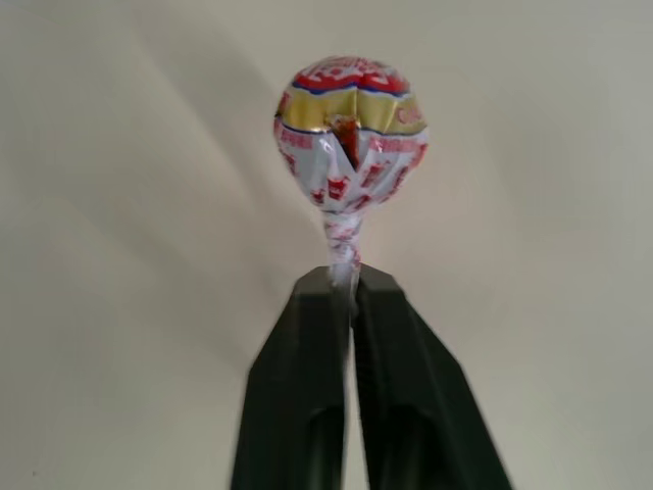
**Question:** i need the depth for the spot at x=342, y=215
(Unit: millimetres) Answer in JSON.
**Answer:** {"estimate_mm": 86}

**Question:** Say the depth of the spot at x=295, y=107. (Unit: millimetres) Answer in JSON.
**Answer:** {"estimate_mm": 80}

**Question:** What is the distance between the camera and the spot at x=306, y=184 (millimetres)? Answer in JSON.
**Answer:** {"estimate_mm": 82}

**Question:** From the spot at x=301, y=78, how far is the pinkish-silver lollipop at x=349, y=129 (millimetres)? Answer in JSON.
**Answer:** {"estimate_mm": 16}

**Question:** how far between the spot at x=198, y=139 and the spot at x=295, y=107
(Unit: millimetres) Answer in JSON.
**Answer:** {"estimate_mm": 62}

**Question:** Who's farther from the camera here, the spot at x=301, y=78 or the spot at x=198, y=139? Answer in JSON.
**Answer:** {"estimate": "spot at x=198, y=139"}

